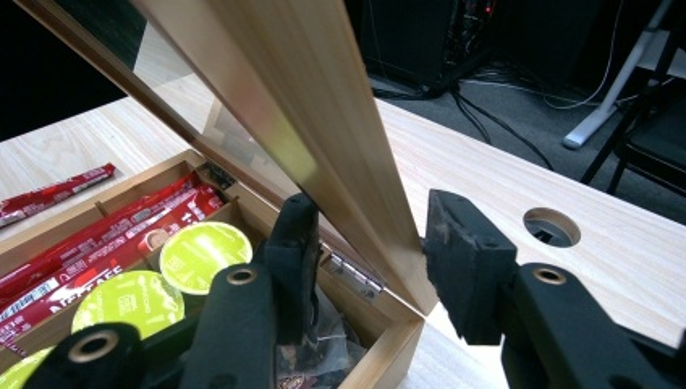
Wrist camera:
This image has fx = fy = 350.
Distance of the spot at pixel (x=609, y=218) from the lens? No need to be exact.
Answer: 34 centimeters
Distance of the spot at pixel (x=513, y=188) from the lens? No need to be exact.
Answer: 37 centimeters
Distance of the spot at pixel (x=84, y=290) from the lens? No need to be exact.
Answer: 20 centimeters
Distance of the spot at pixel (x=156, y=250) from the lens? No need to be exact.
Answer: 22 centimeters
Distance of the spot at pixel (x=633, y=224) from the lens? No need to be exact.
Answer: 33 centimeters
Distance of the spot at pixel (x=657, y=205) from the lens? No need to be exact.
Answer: 125 centimeters
